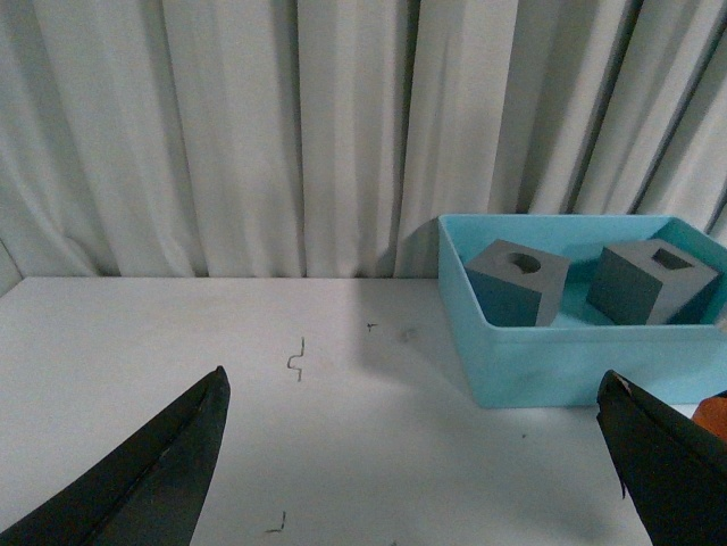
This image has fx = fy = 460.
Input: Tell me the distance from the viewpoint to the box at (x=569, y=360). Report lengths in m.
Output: 0.395 m from the camera.
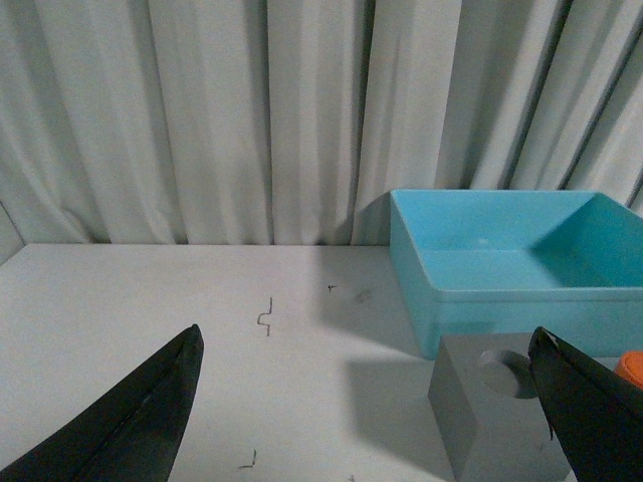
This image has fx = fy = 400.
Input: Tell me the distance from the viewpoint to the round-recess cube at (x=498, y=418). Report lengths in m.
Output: 0.283 m from the camera.
